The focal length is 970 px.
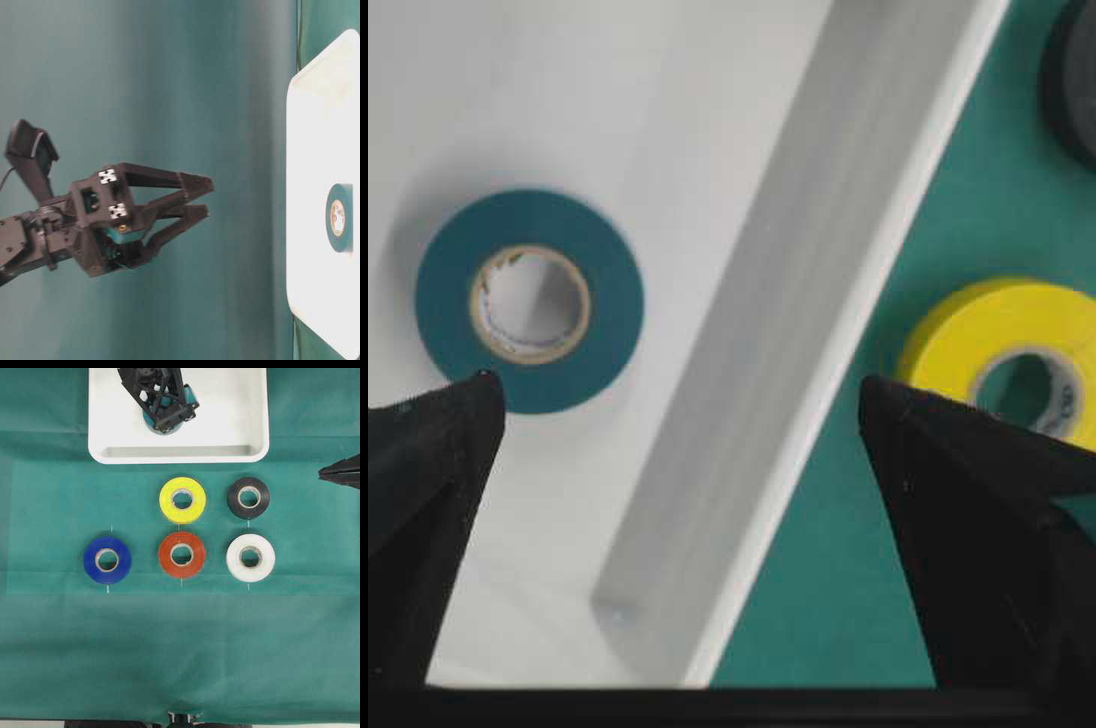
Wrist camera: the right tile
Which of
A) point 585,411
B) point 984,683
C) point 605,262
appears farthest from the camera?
point 585,411

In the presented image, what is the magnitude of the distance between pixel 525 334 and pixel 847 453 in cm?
11.4

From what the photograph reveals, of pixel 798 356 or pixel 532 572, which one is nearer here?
pixel 798 356

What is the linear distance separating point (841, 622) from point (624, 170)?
0.171 metres

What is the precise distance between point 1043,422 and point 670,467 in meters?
0.124

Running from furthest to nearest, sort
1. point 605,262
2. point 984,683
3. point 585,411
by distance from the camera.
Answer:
point 585,411 → point 605,262 → point 984,683

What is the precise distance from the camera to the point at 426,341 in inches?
11.55

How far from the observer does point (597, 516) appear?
0.330 meters

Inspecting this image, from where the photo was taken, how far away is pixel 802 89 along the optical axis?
12.08 inches

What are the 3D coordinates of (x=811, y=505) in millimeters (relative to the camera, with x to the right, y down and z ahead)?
(27, 48, 330)

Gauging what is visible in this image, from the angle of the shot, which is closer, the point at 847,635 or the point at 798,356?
the point at 798,356

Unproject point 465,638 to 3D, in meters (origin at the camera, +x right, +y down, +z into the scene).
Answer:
(-0.091, 0.095, 0.327)

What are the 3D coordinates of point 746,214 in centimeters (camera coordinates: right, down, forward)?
(0.5, -4.8, 31.3)

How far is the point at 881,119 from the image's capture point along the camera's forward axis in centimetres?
29.5

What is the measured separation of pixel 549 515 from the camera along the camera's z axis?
0.328m

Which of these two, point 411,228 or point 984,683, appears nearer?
point 984,683

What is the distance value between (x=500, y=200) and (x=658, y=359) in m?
0.074

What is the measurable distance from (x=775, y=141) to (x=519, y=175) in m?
0.082

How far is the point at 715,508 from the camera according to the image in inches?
12.62

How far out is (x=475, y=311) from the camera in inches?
11.49

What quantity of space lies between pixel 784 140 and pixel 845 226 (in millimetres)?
37

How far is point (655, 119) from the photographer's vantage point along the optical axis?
302 mm

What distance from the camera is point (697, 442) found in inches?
12.83
